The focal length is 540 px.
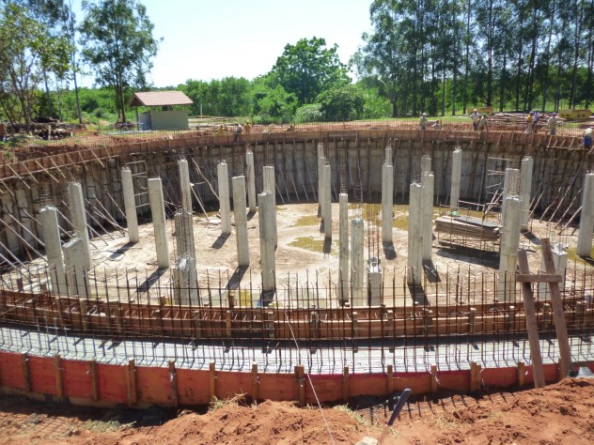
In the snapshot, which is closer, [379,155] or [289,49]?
[379,155]

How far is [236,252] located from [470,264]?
29.4ft

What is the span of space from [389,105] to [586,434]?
49.4 meters

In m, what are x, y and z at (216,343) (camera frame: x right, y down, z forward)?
(-1.88, 2.83, 12.57)

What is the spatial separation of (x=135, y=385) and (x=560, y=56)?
42613 millimetres

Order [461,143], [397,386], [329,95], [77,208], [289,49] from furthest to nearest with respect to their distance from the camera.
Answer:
[289,49] > [329,95] > [461,143] > [77,208] > [397,386]

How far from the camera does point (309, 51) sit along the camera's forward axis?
203 feet

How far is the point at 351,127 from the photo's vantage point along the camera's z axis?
34.5 meters

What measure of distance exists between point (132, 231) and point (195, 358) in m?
12.4

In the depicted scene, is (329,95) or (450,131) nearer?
(450,131)

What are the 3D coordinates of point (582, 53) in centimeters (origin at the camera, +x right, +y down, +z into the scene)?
(2235, -1322, 4196)

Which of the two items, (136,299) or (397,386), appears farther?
(136,299)

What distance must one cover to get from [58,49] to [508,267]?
93.6 feet

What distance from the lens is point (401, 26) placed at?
1773 inches

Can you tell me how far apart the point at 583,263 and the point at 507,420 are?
12.4m

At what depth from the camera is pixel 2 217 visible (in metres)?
21.1

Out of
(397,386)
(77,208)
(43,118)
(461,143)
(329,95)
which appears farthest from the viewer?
(329,95)

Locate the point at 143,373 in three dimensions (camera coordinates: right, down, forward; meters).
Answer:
(-3.22, 3.17, 11.26)

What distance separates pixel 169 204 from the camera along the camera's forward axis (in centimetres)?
2778

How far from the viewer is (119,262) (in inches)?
810

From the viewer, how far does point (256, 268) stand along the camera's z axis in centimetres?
1958

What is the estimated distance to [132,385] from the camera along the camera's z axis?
1123 centimetres

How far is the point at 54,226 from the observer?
16.8m
